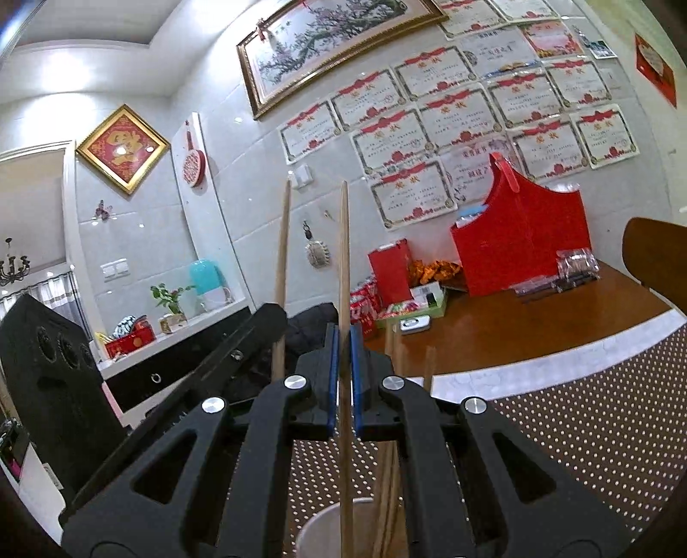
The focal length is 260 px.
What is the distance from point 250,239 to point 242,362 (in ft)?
4.155

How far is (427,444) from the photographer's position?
0.048m

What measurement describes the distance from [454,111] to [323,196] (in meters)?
0.603

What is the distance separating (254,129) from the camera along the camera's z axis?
1112 mm

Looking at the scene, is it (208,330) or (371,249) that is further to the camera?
(208,330)

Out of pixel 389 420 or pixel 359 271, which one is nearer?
pixel 389 420

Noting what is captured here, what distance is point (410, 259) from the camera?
913 millimetres

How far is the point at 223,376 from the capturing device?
83 mm

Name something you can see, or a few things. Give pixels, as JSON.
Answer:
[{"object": "white cup", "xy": [320, 526]}, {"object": "brown dotted mat", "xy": [580, 429]}]

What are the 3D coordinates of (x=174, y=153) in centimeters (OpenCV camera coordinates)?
(-112.9, -74.4, 138.8)

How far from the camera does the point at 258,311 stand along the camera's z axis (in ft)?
0.433

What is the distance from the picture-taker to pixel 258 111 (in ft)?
3.455

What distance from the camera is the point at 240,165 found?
120.1cm

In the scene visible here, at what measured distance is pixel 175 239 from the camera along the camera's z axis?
4.520 feet

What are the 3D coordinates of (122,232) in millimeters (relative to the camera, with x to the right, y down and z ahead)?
(-1223, -181, 1072)

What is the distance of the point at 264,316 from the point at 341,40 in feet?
3.846

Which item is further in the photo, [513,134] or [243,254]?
[243,254]

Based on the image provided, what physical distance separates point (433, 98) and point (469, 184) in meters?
0.331
